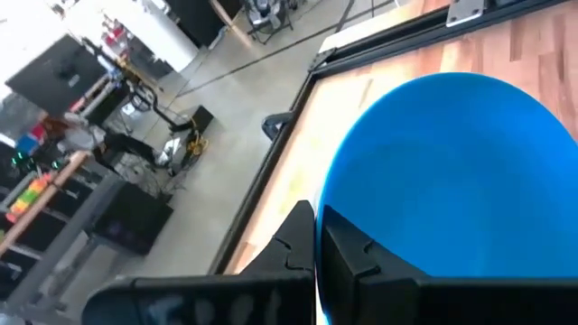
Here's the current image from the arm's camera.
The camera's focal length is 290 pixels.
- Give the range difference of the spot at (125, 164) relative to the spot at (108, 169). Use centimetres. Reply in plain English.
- Along the optical axis, the spot at (125, 164) is offset behind the spot at (108, 169) by 50 cm.
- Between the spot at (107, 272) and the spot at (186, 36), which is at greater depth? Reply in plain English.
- Between the spot at (107, 272) and the spot at (186, 36), the greater distance from the camera belongs to the spot at (186, 36).
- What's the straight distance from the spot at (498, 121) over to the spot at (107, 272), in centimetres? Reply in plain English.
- The actual distance between the spot at (498, 121) and the spot at (107, 272) is close to 334 cm.
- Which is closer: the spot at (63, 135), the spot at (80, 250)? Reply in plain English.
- Between the spot at (63, 135) and the spot at (80, 250), the lens is nearest to the spot at (80, 250).
